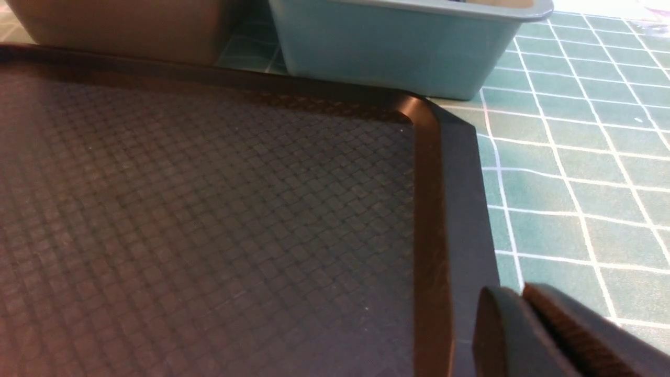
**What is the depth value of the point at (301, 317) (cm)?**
24.1

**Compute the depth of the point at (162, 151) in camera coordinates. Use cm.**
32.7

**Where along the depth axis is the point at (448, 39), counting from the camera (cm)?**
35.0

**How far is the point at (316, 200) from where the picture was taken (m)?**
0.304

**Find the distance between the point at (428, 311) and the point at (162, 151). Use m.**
0.210

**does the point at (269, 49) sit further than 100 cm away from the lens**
no

